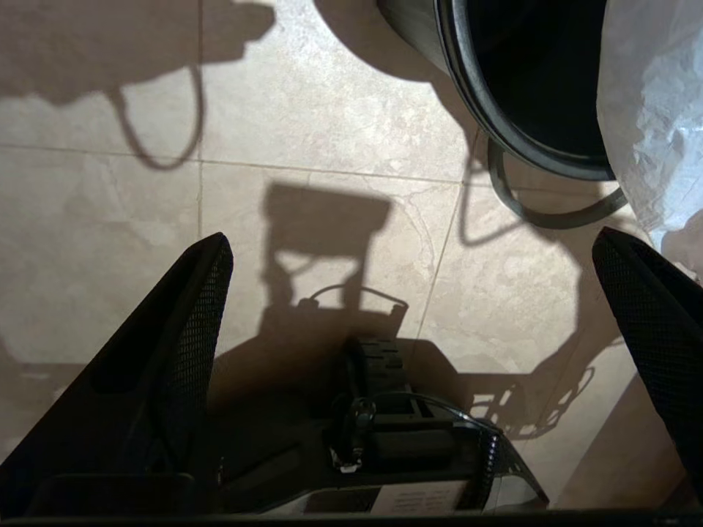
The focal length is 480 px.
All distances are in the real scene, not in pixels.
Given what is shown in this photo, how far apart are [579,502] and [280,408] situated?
35.26 inches

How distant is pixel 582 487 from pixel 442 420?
77.5cm

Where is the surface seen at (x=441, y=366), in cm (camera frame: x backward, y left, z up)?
(-74.6, -14.1, -16.1)

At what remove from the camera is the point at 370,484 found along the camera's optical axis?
1.477 ft

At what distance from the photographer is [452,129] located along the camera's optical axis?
54.4cm

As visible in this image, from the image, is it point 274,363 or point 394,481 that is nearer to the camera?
point 394,481

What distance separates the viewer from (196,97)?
48.4cm

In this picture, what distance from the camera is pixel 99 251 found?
1.771 ft

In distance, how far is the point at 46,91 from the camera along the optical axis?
0.460m

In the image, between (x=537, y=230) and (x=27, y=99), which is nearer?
(x=27, y=99)

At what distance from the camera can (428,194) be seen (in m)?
0.581

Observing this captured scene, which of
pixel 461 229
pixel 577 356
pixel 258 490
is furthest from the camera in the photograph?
pixel 577 356

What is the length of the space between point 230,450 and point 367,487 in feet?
0.523

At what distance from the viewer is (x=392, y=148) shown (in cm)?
54.4

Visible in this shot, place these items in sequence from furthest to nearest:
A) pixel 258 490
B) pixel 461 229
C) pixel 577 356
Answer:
pixel 577 356
pixel 461 229
pixel 258 490

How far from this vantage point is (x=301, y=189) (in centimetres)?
55.1

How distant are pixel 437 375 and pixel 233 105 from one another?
0.499 metres

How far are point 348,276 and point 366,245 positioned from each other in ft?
0.159

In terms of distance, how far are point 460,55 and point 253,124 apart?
316 millimetres

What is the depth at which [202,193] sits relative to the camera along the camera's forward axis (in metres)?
0.534

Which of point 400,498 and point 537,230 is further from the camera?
point 537,230

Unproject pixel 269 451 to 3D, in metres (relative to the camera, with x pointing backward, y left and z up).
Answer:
(-0.479, 0.082, -0.189)

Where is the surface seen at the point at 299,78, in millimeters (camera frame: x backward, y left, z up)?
(-490, 52, 189)
